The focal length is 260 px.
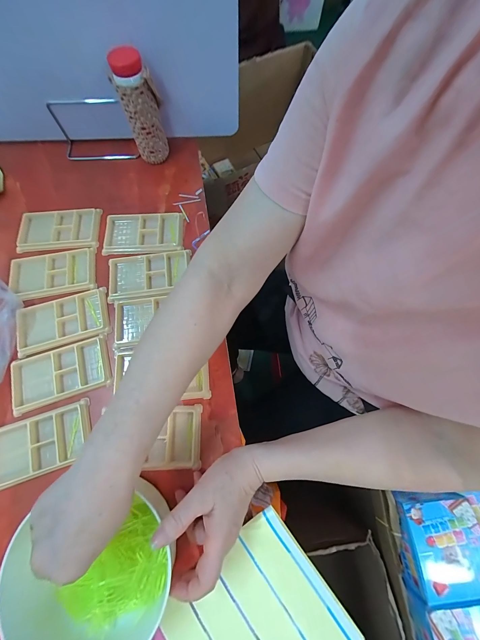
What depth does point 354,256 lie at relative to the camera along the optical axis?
0.780ft

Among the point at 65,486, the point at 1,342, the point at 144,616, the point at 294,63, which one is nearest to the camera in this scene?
the point at 65,486

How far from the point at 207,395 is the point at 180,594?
0.649 ft

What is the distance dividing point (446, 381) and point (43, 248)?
595 mm

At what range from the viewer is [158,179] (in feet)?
1.66

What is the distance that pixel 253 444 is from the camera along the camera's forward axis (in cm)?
31.4

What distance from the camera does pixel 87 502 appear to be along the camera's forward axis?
0.22 meters

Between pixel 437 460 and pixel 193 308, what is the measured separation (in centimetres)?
28.1

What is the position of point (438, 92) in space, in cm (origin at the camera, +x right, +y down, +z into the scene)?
(11.2, -12.9, 14.7)

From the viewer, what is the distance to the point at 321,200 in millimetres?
208

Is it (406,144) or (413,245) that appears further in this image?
(413,245)

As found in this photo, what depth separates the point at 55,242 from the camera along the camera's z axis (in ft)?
1.46

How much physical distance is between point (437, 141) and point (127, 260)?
0.42 meters

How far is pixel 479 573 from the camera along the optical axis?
51.3 centimetres

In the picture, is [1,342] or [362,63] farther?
[1,342]

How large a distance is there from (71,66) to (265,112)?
81.7 cm

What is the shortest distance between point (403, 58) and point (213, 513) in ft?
1.27

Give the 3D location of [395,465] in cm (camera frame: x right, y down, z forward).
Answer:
(16.0, 14.9, 26.6)

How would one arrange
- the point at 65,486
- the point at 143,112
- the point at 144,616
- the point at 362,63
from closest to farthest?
the point at 362,63 < the point at 65,486 < the point at 144,616 < the point at 143,112

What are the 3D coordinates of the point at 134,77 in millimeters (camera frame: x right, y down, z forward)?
(-159, -365, 389)

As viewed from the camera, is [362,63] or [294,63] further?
[294,63]

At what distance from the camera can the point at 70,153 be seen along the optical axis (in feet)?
1.72

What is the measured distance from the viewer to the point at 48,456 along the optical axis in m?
0.35
